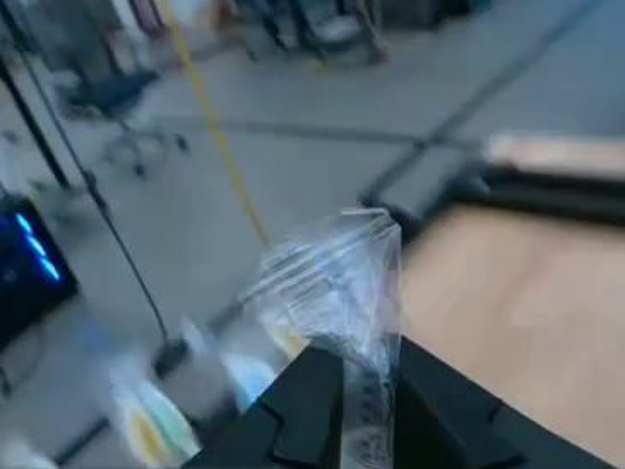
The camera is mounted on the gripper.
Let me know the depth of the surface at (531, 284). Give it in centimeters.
48.7 centimeters.
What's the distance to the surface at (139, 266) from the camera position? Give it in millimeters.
2419 millimeters.
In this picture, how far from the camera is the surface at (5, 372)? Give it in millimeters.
1997 millimeters.
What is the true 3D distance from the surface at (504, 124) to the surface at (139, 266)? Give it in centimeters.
184.3 centimeters.
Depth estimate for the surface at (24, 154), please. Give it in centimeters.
310.6 centimeters.
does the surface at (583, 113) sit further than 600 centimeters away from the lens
No.
